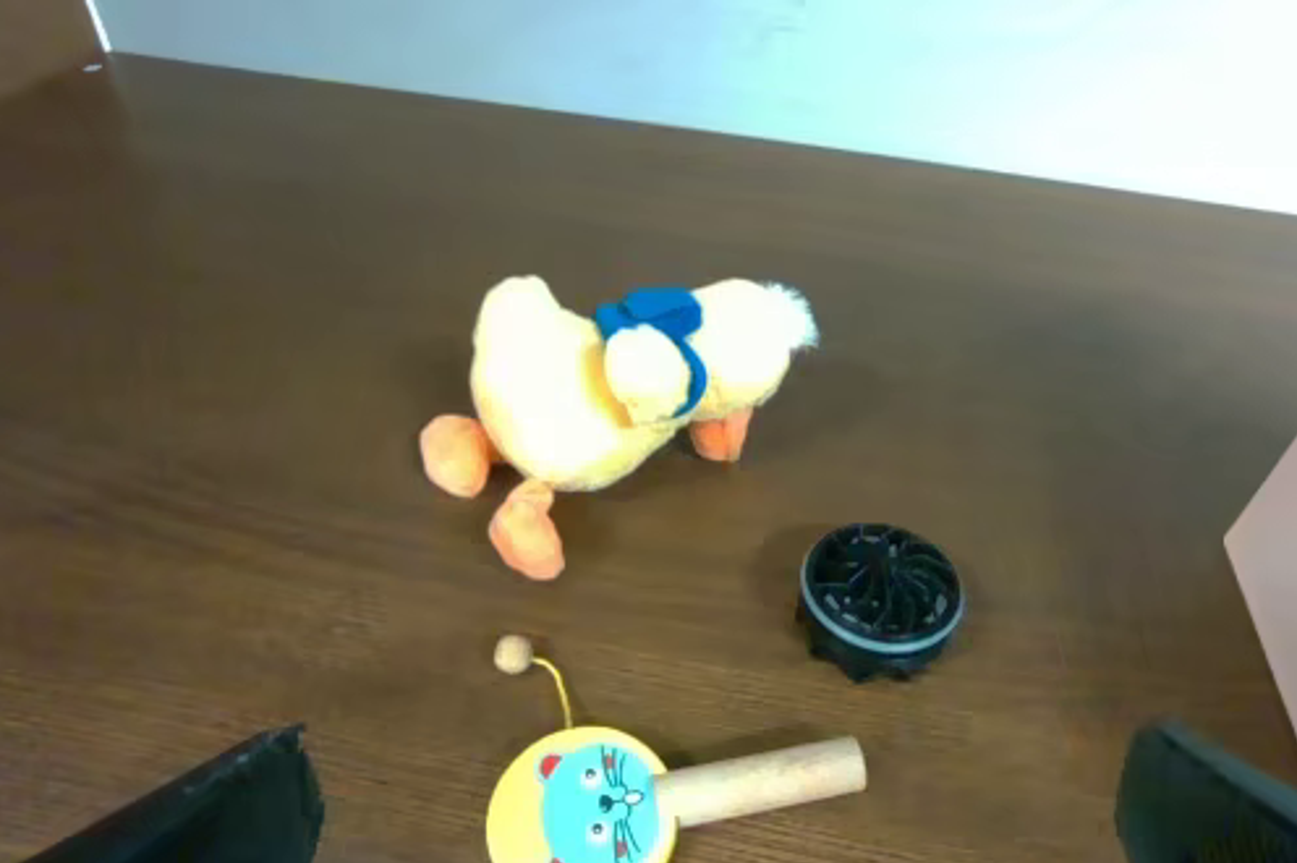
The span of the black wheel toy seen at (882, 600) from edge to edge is 2 in.
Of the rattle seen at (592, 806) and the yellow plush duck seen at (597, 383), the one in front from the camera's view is the rattle.
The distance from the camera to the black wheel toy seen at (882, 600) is 11 in.
